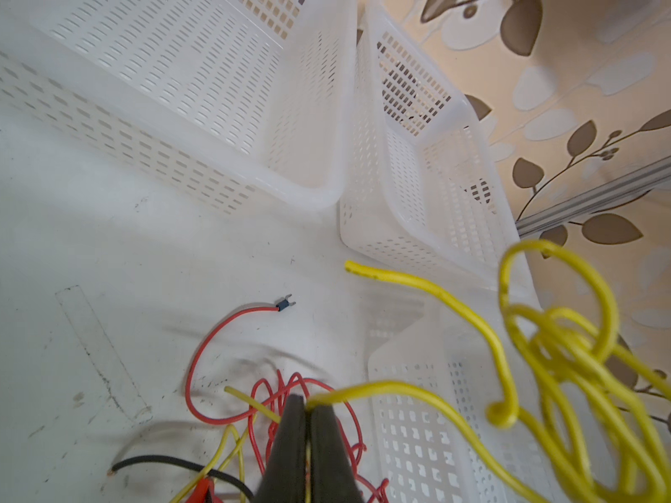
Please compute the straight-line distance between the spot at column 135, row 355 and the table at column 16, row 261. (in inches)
about 3 in
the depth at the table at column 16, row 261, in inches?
about 6 in
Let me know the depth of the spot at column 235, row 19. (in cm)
about 34 cm
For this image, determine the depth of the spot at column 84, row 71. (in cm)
about 11 cm
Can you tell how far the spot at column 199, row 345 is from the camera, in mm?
about 192 mm
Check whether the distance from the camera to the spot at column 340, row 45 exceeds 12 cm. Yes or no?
yes
